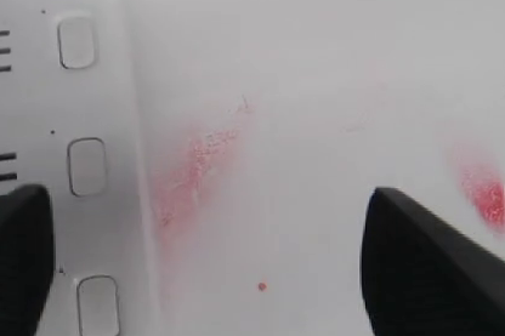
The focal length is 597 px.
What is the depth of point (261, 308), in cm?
20.7
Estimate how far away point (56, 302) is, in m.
0.177
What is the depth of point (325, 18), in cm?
23.6
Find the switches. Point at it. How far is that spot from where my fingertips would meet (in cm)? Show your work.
Where the fingertips would meet: pixel (208, 259), depth ~ 12.0 cm
Switches: pixel (85, 166), depth ~ 18.8 cm
Forward = object depth - fingertip depth = 18.8 - 12.0 = 6.8 cm
Right of the fingertips ~ -3.8 cm
Down from the fingertips ~ -1.0 cm
Straight-line distance = sqrt(forward**2 + right**2 + down**2) = sqrt(6.8**2 + (-3.8)**2 + (-1.0)**2) = 7.9 cm
